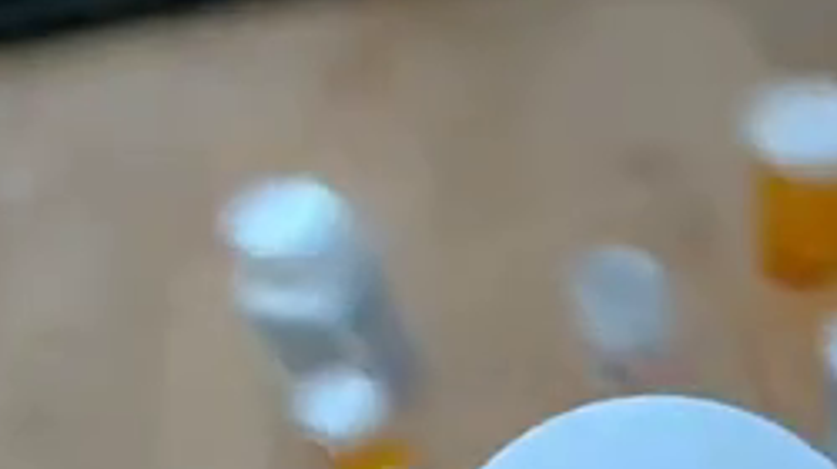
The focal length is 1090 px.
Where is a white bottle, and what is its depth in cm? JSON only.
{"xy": [309, 283], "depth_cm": 37.1}
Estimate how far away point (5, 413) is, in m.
0.450
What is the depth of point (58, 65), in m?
0.642
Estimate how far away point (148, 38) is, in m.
0.643
